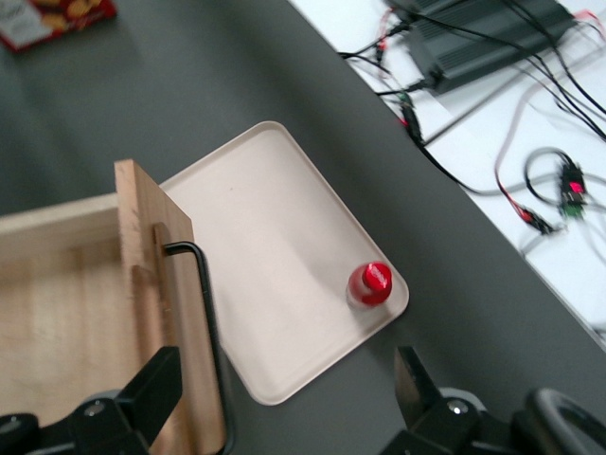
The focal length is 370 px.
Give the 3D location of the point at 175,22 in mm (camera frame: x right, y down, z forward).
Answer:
(-254, -395, 695)

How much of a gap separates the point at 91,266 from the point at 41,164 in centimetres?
41.1

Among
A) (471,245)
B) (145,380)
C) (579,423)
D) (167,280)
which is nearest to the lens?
(579,423)

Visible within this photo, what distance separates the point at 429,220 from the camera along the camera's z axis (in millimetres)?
570

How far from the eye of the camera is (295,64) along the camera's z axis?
657 mm

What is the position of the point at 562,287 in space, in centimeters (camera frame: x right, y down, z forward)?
(37.9, 8.9, 53.7)

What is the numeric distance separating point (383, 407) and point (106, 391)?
35.3 centimetres

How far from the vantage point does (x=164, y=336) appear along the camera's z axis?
25.4cm

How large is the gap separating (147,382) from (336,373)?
1.448 ft

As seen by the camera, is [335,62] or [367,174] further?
[335,62]

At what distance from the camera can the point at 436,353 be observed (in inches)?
20.35

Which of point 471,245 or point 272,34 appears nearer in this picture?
point 471,245

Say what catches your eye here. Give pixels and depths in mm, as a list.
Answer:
- handle (209, 312): 284 mm

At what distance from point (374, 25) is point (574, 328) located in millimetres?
602

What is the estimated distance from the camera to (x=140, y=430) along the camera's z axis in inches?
4.19

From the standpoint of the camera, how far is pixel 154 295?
0.861ft

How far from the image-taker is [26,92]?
666mm

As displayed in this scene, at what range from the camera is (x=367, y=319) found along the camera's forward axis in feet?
1.745
